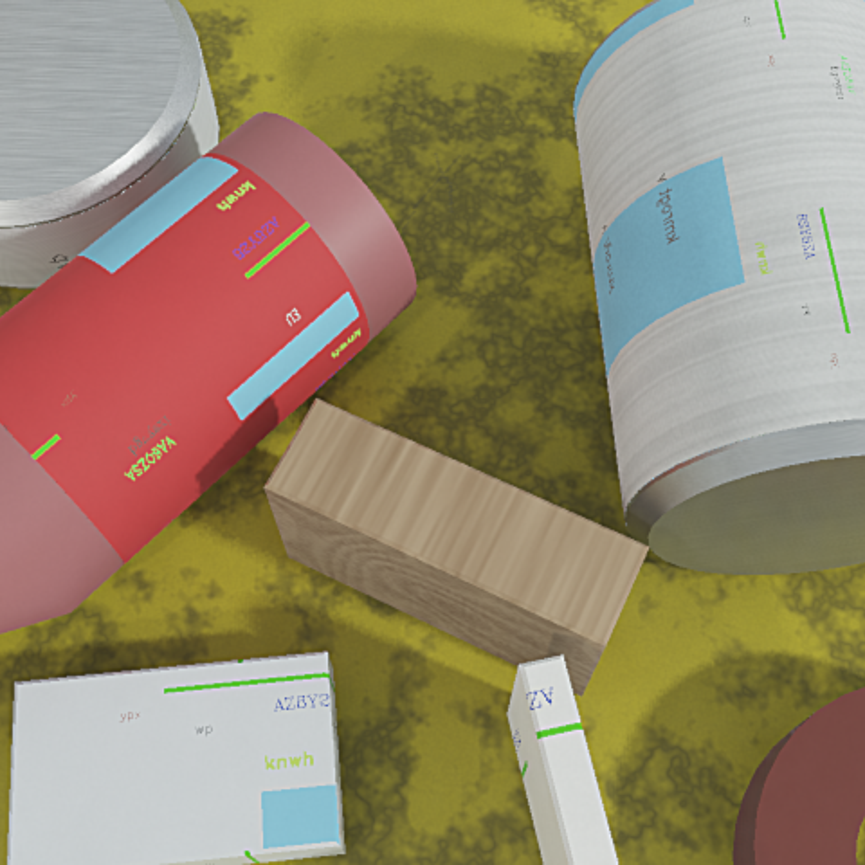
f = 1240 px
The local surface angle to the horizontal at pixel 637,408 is 71°.
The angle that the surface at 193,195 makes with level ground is 21°.
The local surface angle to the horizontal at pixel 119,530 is 77°.
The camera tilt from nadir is 24°.
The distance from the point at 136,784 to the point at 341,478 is 7 cm.
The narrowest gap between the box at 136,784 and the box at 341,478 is 2 cm.
